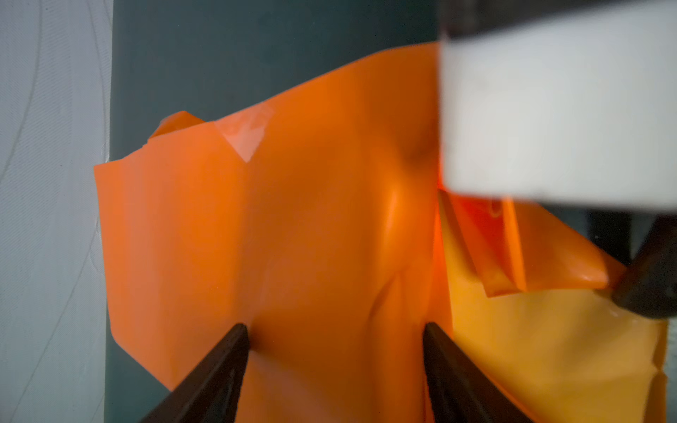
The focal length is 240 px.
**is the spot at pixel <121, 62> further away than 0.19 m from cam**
yep

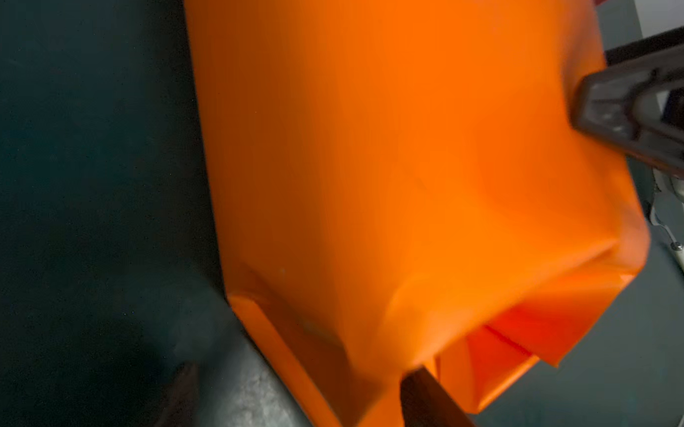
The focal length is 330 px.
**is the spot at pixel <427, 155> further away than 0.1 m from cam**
nope

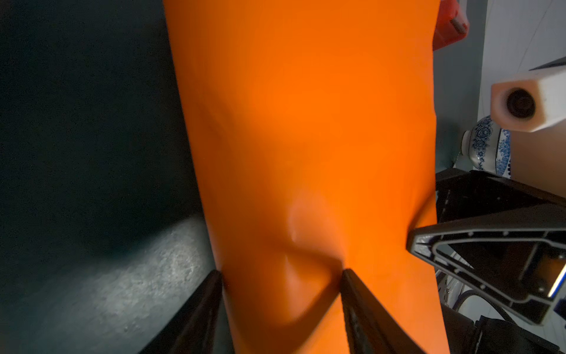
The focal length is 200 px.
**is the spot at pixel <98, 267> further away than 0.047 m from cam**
yep

